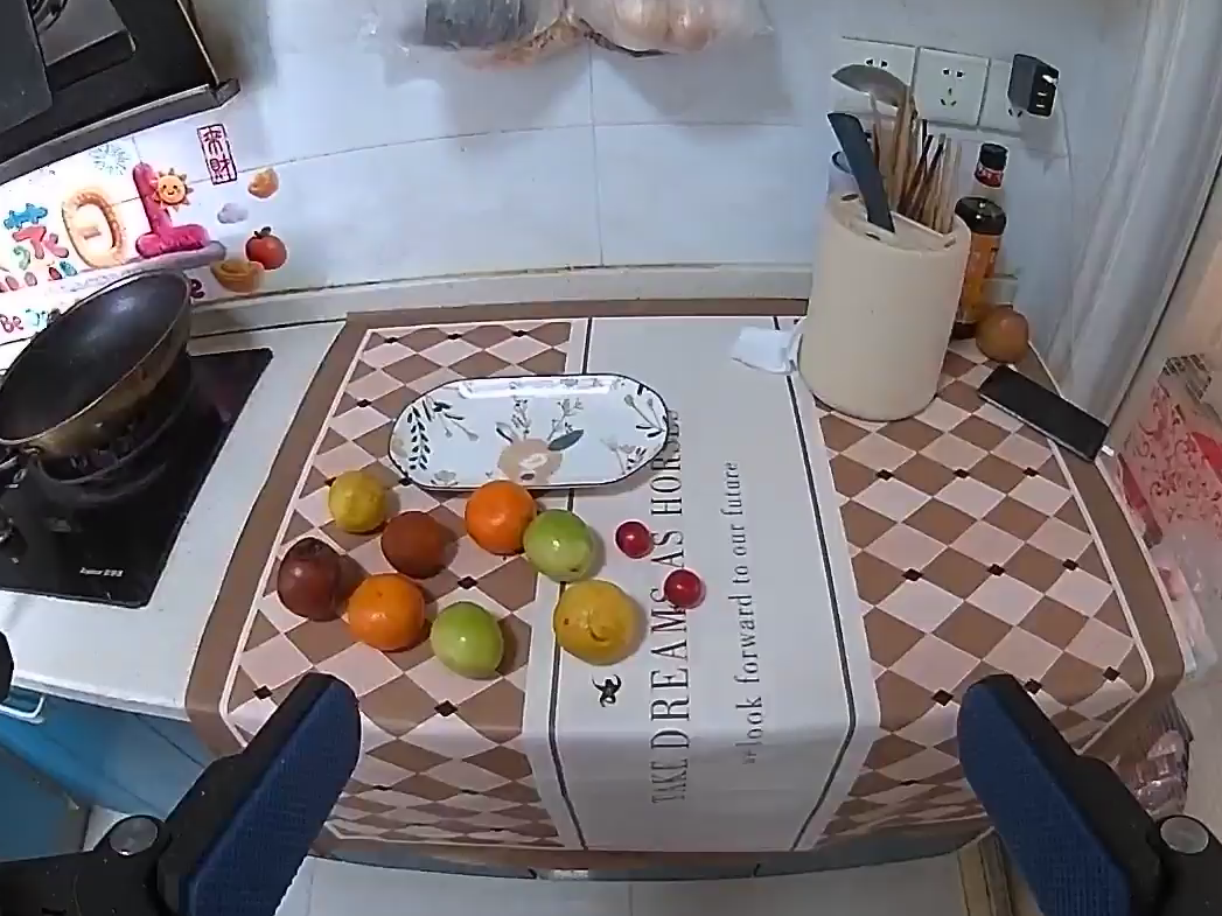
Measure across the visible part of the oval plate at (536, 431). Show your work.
Actual span ≈ 28.0 cm
Edge pixels: (389, 439), (667, 427)
Apparent span = √((667 - 389)² + (439 - 427)²) = 278 px
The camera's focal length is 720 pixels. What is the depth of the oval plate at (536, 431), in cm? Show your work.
Depth = focal length × actual span / apparent span = 720 × 28.0 / 278 = 72.5 cm
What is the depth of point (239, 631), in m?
0.558
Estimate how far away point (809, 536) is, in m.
0.633
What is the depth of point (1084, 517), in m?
0.637
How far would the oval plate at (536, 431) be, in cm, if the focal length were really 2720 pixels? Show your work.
Depth = focal length × actual span / apparent span = 2720 × 28.0 / 278 = 274.0 cm
